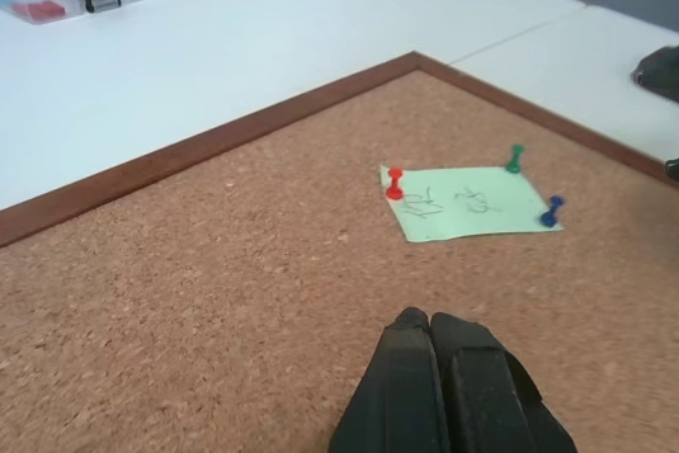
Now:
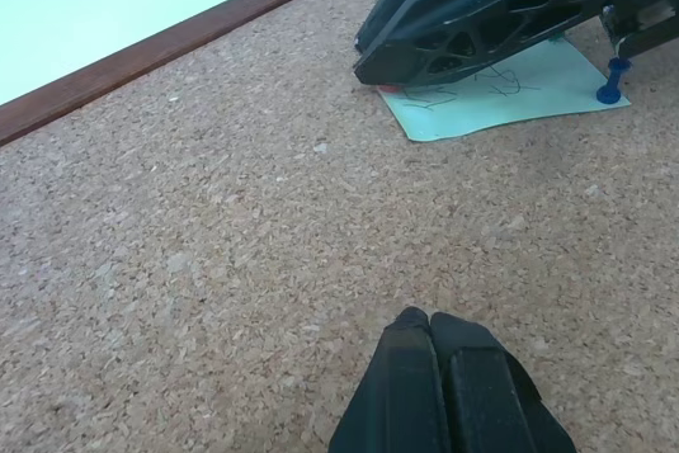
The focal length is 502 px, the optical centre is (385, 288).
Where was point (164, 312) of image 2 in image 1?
[235, 348]
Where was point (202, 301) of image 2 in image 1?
[261, 343]
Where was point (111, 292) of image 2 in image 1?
[194, 330]
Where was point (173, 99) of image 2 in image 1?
[229, 185]
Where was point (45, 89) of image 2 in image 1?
[128, 164]
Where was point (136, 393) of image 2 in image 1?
[219, 403]
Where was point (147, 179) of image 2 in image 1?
[214, 247]
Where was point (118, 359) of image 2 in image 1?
[204, 379]
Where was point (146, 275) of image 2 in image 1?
[219, 320]
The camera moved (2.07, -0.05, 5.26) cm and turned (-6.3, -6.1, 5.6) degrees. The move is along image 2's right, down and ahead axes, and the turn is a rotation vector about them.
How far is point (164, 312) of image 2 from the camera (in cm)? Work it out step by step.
Match in image 1: (235, 348)
Lens distortion: small
Without the rotation = (235, 348) rotated by (6.3, 6.1, -5.6) degrees = (296, 303)
Parallax in x = 296 − 164 = 132 px
Pixels from centre = 296 − 385 = -89 px
Depth = (focal length × move right − pixels from centre × move ahead) / parallax = (502 × 2.07 − (-89) × 5.26) / 132 = (1039.14 − (-468.14)) / 132 = 1507.28 / 132 = 11.4 cm
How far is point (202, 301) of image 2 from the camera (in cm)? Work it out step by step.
Match in image 1: (261, 343)
Lens distortion: small
Without the rotation = (261, 343) rotated by (6.3, 6.1, -5.6) degrees = (320, 296)
Parallax in x = 320 − 202 = 118 px
Pixels from centre = 320 − 385 = -65 px
Depth = (focal length × move right − pixels from centre × move ahead) / parallax = (502 × 2.07 − (-65) × 5.26) / 118 = (1039.14 − (-341.9)) / 118 = 1381.04 / 118 = 11.7 cm
